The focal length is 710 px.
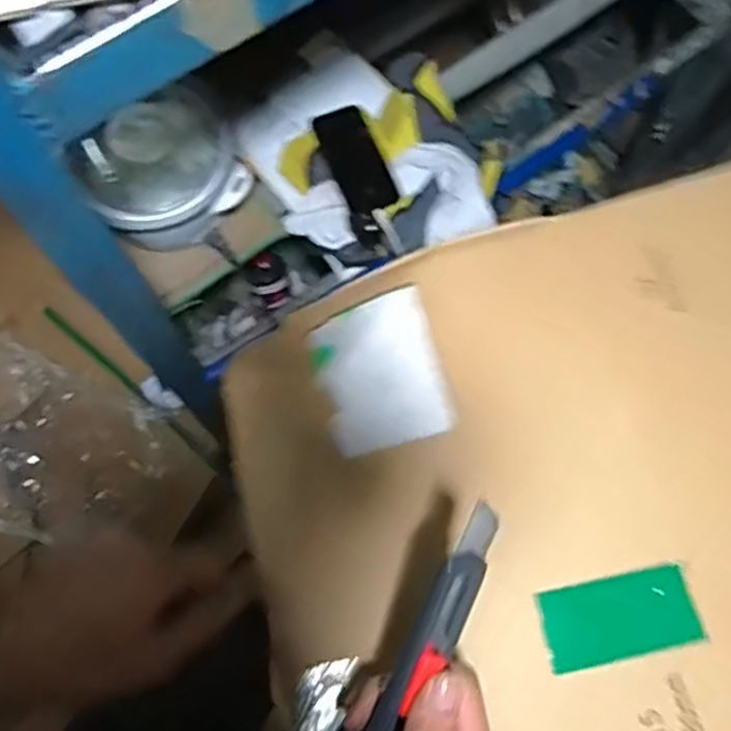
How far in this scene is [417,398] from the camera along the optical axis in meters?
0.468

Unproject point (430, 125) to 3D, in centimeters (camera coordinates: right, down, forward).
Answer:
(8.7, -33.9, 100.5)

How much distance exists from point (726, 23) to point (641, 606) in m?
1.001

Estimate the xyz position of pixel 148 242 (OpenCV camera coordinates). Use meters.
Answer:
(-0.268, -0.152, 0.855)

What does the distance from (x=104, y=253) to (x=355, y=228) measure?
471 mm

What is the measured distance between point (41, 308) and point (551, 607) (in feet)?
4.745

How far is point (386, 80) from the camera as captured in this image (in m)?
1.015

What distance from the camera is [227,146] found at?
0.843 meters

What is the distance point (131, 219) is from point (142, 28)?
425 mm

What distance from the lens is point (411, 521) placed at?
45.2 cm

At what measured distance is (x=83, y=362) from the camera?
1462 mm

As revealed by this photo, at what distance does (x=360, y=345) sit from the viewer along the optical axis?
477 mm

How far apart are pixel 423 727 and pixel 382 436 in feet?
0.578

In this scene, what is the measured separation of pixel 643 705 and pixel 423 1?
1.000m

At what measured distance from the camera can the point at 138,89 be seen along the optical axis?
0.413 meters

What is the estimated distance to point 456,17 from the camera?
1.159 meters

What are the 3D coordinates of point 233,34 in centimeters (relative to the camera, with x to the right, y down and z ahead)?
(-8.1, -20.0, 42.3)

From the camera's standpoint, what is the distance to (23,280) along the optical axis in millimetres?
1560
